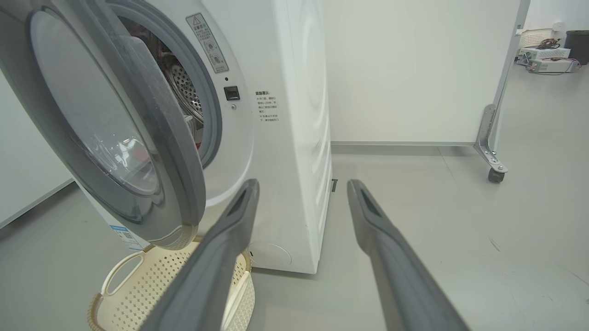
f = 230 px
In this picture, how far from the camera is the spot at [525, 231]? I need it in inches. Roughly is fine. Somewhere near 23 in.
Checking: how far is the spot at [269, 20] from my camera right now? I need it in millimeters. It's roughly 264 mm from the lens.
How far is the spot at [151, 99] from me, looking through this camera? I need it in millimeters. The depth is 192 mm.
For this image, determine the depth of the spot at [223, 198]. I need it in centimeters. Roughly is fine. I'd say 45 cm.
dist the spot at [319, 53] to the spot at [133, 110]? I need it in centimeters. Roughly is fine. They're about 49 cm apart.
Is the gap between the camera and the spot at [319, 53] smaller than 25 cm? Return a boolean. false
